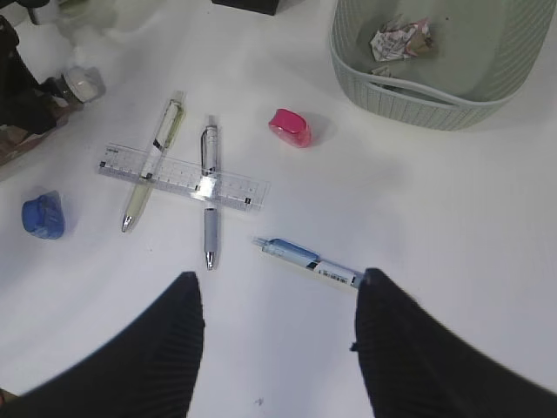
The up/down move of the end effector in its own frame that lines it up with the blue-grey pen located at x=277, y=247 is 5 inches down.
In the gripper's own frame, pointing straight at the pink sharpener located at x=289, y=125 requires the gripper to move down.
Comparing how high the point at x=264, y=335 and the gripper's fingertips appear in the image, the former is lower.
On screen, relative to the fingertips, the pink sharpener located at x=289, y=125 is higher.
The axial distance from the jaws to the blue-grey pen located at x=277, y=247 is 9 inches.
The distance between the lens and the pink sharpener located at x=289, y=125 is 15 inches.
